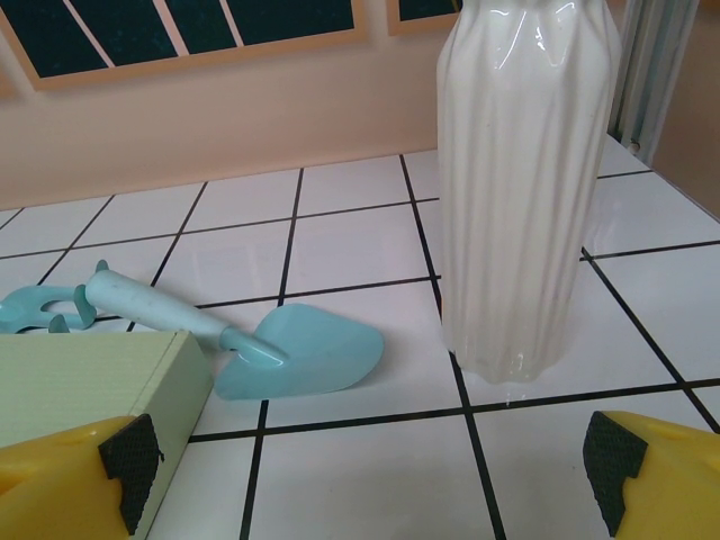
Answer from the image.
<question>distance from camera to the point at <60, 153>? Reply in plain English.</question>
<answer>The camera sees the point at <60, 153> at a depth of 0.466 metres.</answer>
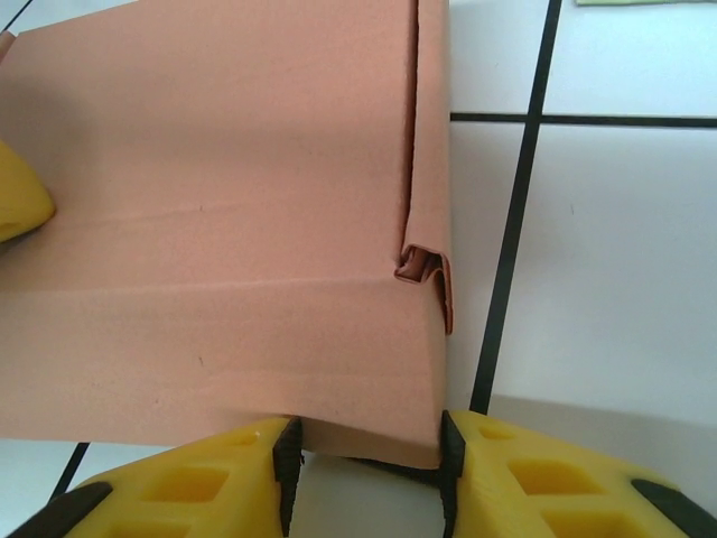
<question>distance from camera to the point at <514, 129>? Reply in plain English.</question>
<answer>The camera sees the point at <514, 129> at a depth of 0.127 metres.</answer>
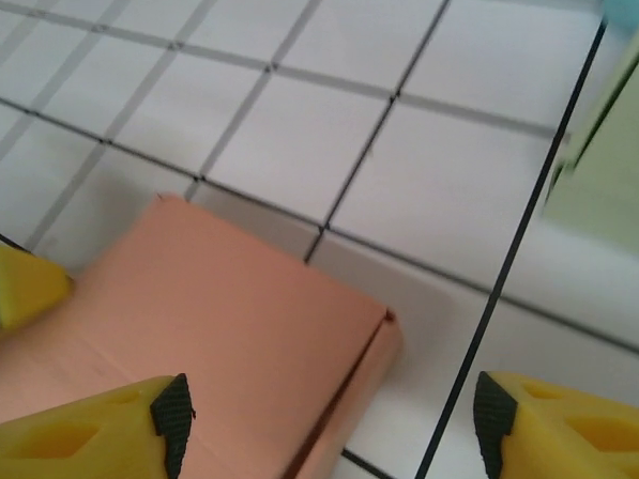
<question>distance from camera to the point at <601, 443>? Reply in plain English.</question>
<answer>The camera sees the point at <601, 443> at a depth of 0.070 metres.</answer>
